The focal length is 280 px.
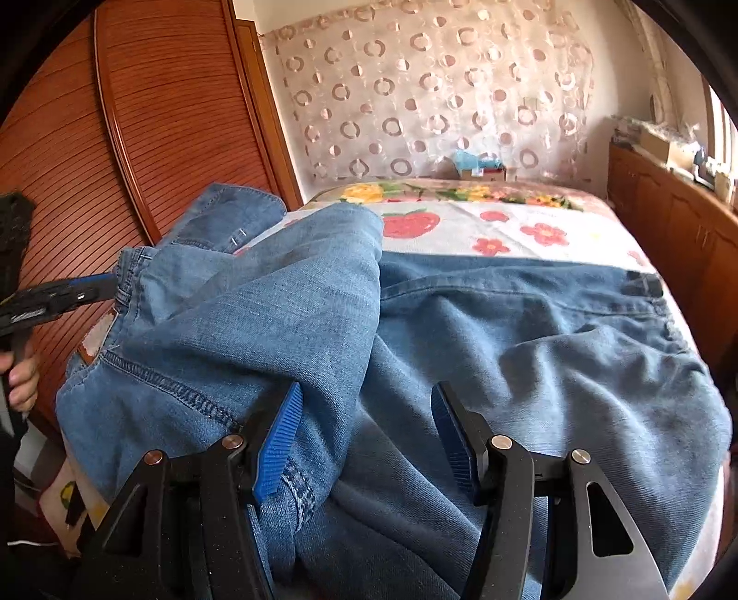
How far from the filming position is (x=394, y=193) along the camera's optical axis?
124.2 centimetres

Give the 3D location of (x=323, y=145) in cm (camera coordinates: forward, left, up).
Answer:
(201.7, 30.4, 140.9)

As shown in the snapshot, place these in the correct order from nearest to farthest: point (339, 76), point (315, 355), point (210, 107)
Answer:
1. point (315, 355)
2. point (210, 107)
3. point (339, 76)

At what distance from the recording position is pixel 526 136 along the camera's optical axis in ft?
4.71

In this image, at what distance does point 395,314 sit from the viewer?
0.671 feet

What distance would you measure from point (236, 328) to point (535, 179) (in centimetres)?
213.3

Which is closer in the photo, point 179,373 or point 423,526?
point 423,526

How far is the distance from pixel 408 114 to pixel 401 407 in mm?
2137

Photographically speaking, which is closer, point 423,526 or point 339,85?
point 423,526

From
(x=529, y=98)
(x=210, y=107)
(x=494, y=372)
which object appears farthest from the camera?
(x=529, y=98)

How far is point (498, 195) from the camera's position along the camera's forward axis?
1.09 metres

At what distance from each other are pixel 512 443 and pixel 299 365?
8.2cm

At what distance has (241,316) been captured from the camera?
0.13 meters

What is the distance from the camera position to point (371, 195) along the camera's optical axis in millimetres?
1252

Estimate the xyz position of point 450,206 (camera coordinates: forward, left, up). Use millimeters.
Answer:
(350, -114, 153)

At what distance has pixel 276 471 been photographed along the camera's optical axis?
80 millimetres

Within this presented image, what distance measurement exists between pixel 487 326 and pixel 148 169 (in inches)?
45.09

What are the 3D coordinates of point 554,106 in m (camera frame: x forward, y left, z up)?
(1.192, -1.213, 1.379)

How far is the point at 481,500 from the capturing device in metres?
0.07

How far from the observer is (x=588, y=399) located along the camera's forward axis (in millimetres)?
115

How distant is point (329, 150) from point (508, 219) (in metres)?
2.17

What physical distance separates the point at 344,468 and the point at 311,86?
246.0cm

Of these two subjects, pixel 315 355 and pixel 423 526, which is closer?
pixel 423 526
